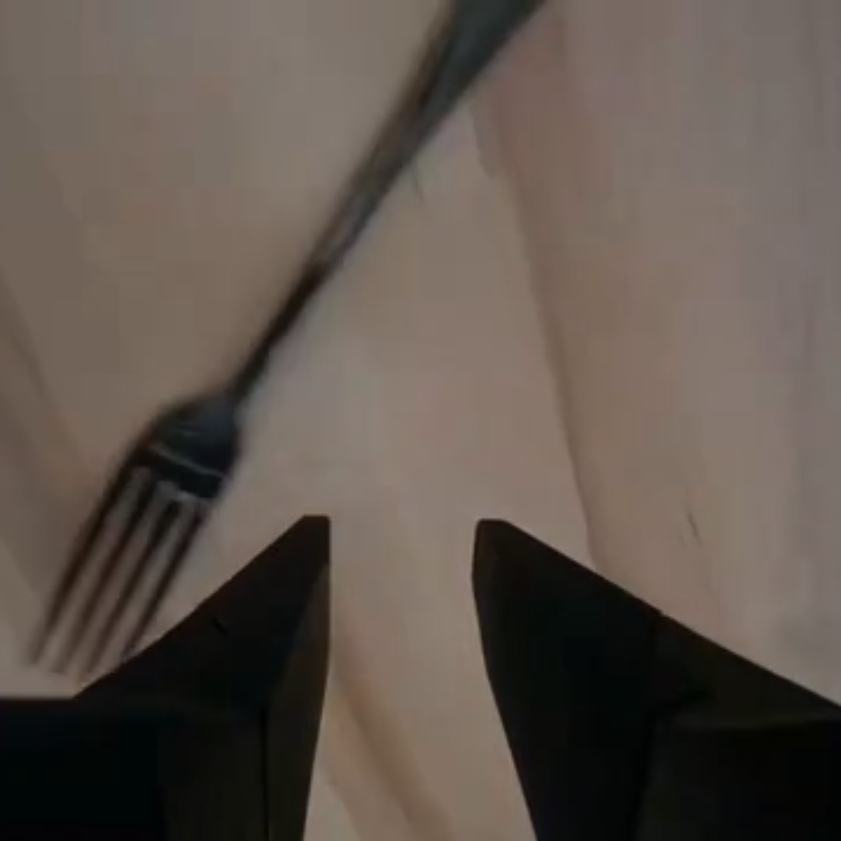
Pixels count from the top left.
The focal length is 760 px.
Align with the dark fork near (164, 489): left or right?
left

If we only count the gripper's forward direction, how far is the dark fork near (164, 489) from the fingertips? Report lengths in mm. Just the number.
66

